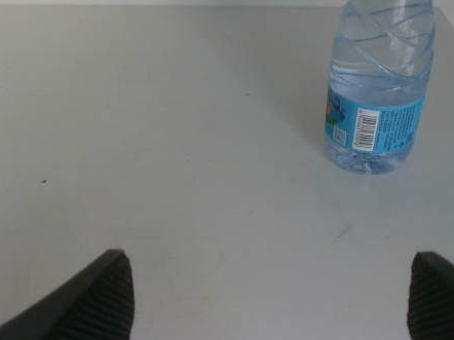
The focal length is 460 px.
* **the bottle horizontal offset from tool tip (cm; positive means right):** 7.5
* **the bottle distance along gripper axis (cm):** 19.3
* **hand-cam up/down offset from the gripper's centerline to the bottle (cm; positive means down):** -2.3
